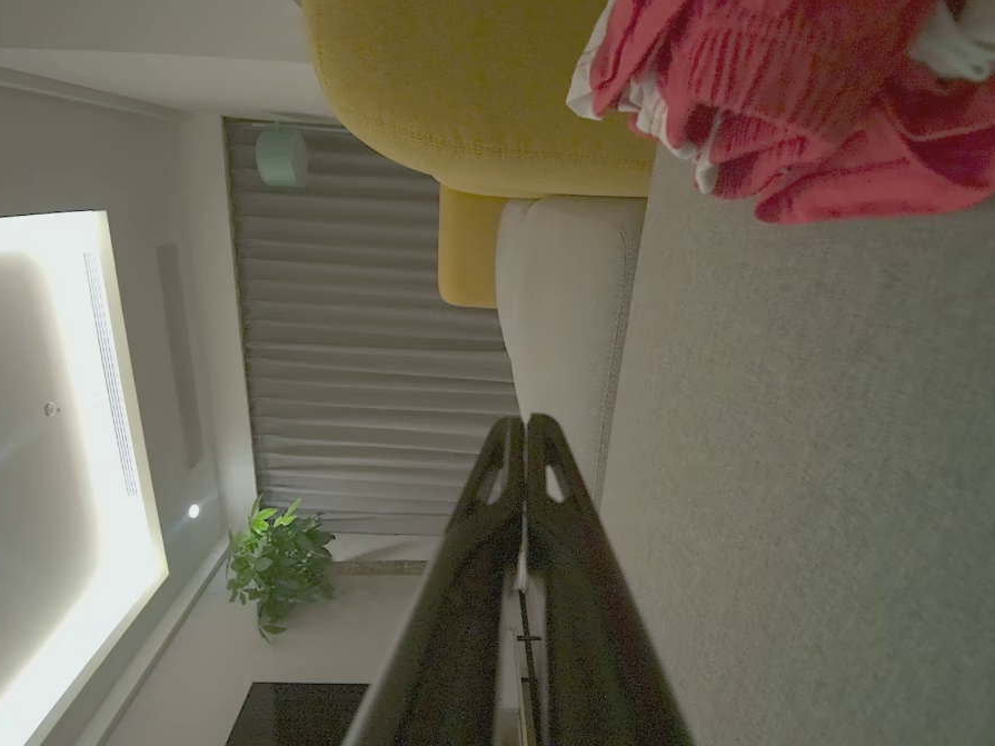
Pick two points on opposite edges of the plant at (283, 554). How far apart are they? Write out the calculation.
True size ~ 70.6 cm
Endpoints: (230, 593), (321, 528)
Size in pixels = sqrt((321 - 230)**2 + (593 - 528)**2) = 112 px
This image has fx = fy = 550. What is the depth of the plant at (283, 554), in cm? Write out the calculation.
Depth = focal length * true size / size in pixels = 550 * 70.6 / 112 = 346.7 cm
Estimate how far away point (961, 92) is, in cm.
11.5
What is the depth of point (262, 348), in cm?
398.8
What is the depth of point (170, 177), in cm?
338.9
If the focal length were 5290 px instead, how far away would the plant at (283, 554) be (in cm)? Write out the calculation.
Depth = focal length * true size / size in pixels = 5290 * 70.6 / 112 = 3334.6 cm
